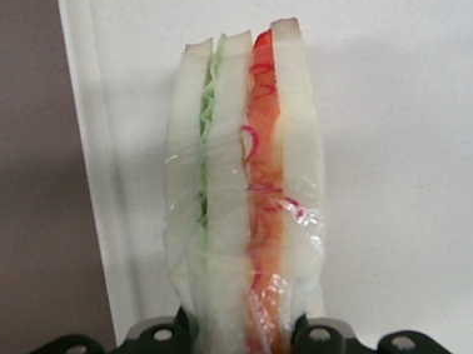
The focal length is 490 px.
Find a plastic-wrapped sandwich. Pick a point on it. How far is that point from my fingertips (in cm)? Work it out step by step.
Where the fingertips would meet: at (247, 295), depth ≈ 16.3 cm
Plastic-wrapped sandwich: at (245, 170), depth ≈ 12.6 cm
Forward = object depth - fingertip depth = 12.6 - 16.3 = -3.7 cm
Right of the fingertips ≈ 0.2 cm
Down from the fingertips ≈ -4.5 cm
Distance = √(forward² + right² + down²) = √((-3.7)² + 0.2² + (-4.5)²) = 5.8 cm
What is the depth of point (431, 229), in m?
0.250
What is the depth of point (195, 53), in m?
0.152
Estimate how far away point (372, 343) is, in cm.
25.6
